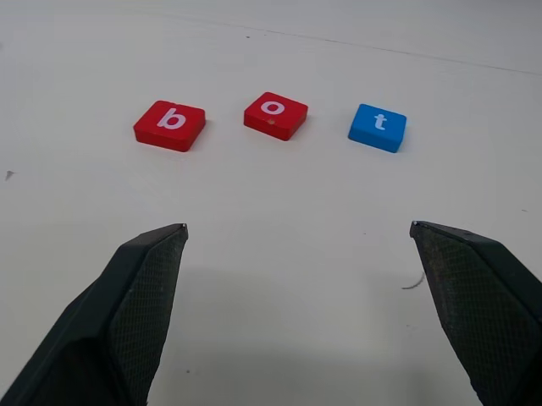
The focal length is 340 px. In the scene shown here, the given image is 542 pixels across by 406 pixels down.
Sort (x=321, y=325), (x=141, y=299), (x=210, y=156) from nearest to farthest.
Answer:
(x=141, y=299), (x=321, y=325), (x=210, y=156)

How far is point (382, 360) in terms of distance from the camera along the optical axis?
0.107 meters

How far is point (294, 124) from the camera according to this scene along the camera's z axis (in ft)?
0.629

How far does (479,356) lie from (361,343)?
0.045 m

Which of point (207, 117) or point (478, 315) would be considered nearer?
point (478, 315)

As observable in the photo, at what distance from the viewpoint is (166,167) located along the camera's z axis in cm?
17.0

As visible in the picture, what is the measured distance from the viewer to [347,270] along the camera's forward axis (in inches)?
5.16

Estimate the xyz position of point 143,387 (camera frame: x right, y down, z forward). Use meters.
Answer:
(-0.026, 0.039, 0.070)

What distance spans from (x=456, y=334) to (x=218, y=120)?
0.166 m

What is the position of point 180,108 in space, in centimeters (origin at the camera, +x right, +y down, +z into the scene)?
(-4.8, -5.2, 18.7)

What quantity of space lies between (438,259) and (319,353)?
0.050m

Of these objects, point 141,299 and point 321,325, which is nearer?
point 141,299

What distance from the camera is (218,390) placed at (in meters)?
0.095

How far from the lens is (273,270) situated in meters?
0.129

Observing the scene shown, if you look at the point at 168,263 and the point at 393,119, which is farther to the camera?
the point at 393,119

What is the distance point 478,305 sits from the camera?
7.2cm

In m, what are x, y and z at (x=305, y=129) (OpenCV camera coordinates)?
(0.024, -0.045, 0.206)

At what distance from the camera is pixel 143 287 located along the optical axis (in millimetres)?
69

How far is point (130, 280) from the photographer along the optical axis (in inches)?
2.58

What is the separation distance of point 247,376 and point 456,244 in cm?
7.0

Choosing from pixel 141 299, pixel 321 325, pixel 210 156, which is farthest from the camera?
pixel 210 156
